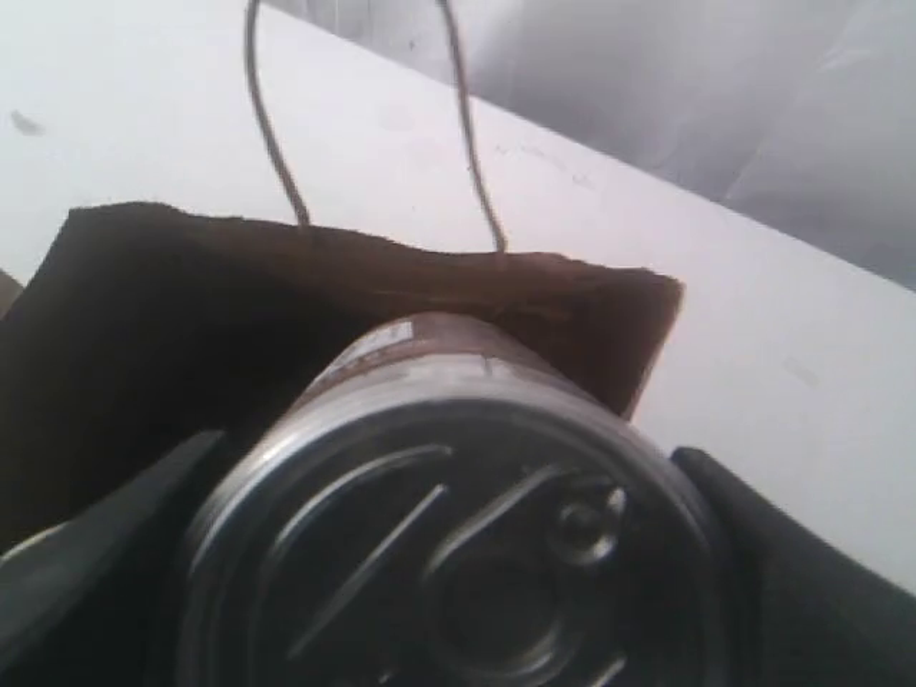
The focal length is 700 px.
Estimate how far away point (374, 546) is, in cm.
8.7
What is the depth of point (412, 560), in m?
0.087
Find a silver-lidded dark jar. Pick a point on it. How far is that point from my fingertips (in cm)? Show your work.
Where the fingertips would meet: at (452, 499), depth: about 12.0 cm
Silver-lidded dark jar: at (458, 558), depth: about 8.7 cm
Forward = object depth - fingertip depth = 8.7 - 12.0 = -3.3 cm
Right of the fingertips: about 0.1 cm
Down from the fingertips: about -0.1 cm
Distance = sqrt(forward^2 + right^2 + down^2) = sqrt((-3.3)^2 + 0.1^2 + (-0.1)^2) = 3.3 cm
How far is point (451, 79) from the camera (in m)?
0.679
